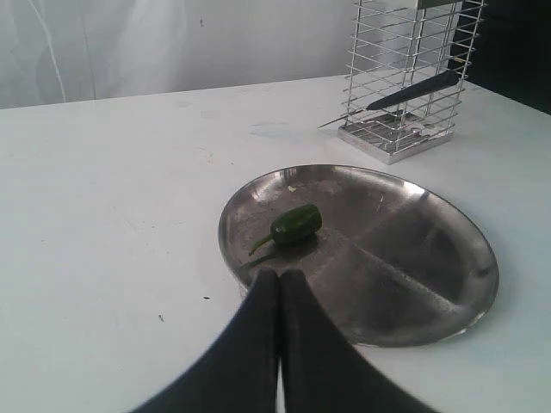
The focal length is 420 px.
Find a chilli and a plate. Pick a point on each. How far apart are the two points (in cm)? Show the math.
Chilli: at (294, 224), depth ~ 39.2 cm
Plate: at (405, 275), depth ~ 37.1 cm
Offset across the image ~ 10.4 cm
Depth offset = 39.2 - 37.1 = 2.1 cm
Straight-line distance = sqrt(offset across the image**2 + depth offset**2) = sqrt(10.4**2 + 2.1**2) = 10.6 cm
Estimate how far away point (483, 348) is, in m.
0.31
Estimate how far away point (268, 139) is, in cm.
60.5
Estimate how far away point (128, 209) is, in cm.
43.4
